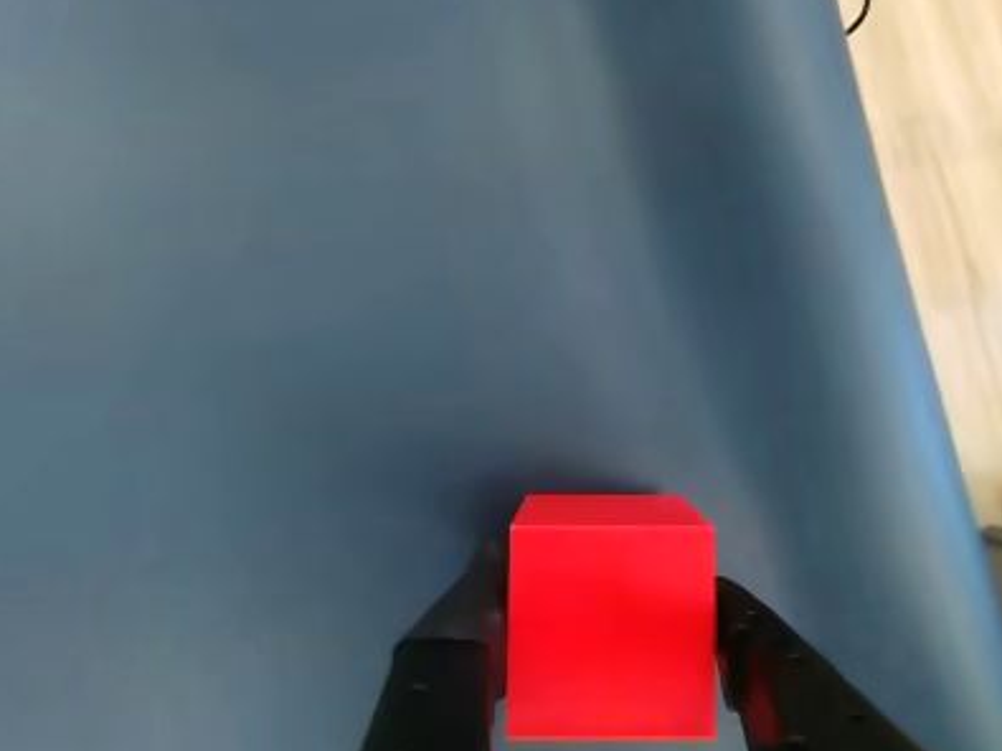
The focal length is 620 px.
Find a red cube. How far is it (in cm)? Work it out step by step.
Position in the image: (610, 592)
Opposite edges: (508, 617), (714, 617)
Apparent size = 714 - 508 = 206 px
Actual size ≈ 3.8 cm
Distance from the camera = focal length × actual size / apparent size = 620 × 3.8 / 206 = 11.4 cm
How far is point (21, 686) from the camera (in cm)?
13.5
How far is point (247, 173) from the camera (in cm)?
14.8
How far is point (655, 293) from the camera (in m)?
0.163
